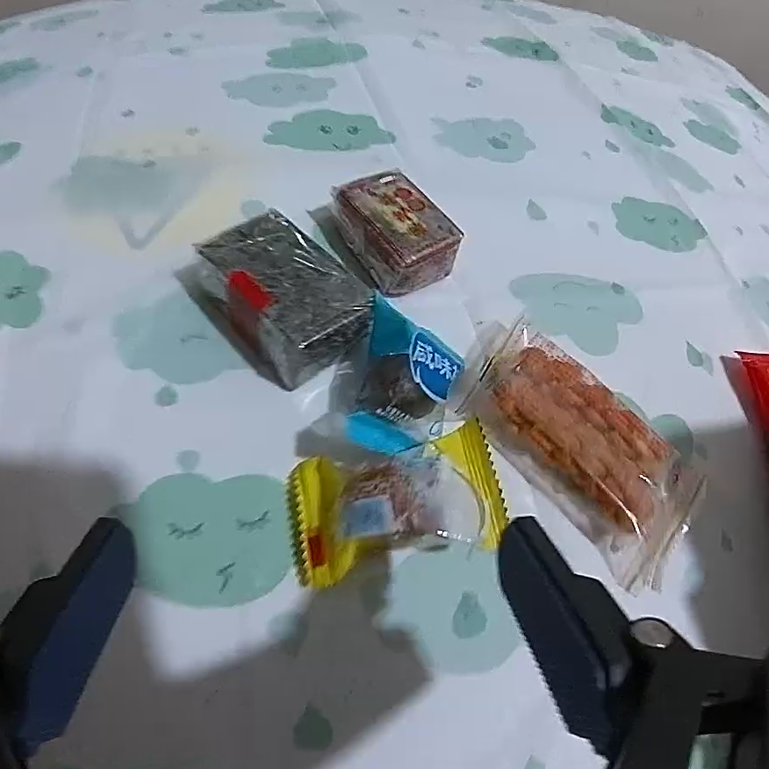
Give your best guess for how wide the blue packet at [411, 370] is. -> Just about 2.8 centimeters.
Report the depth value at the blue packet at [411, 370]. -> It's about 15.7 centimeters away.
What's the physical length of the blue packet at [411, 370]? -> It comes to about 4.1 centimeters.
